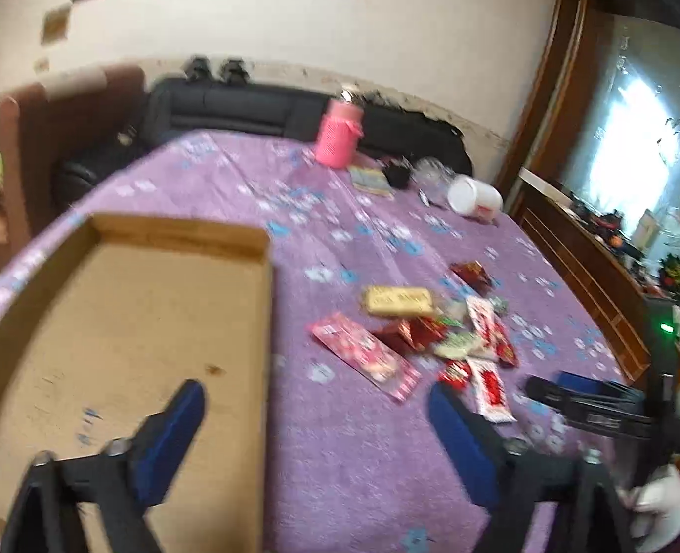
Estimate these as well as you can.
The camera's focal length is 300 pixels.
The surface at (295,134) lies at roughly 138.4 centimeters from the camera.
Looking through the camera, the surface at (504,171) is about 155.2 centimeters away.
The estimated depth of the surface at (184,471) from the camera is 13.3 centimeters.
The range from the camera to the surface at (496,383) is 25.4 centimeters.
The surface at (369,187) sits 58.0 centimeters from the camera.
